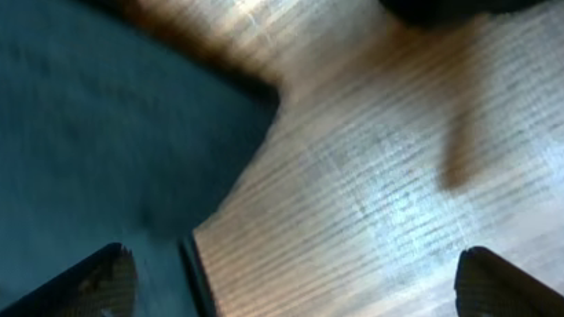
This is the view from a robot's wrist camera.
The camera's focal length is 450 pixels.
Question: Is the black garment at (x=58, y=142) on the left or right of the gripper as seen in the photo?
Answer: left

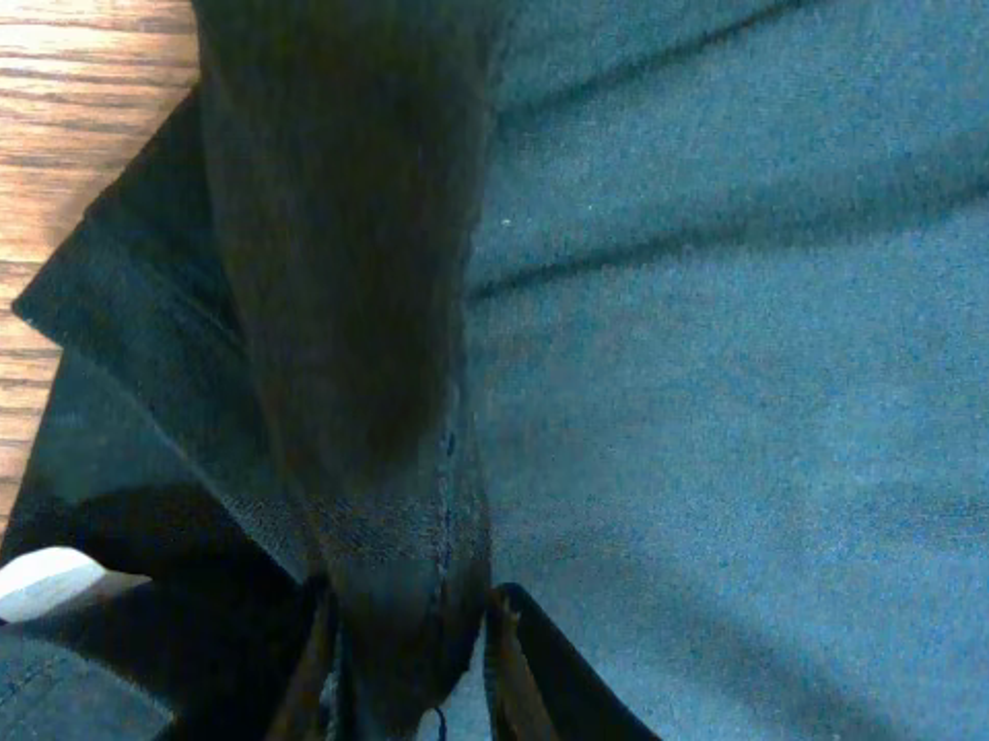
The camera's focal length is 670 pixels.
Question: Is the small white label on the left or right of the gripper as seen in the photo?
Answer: left

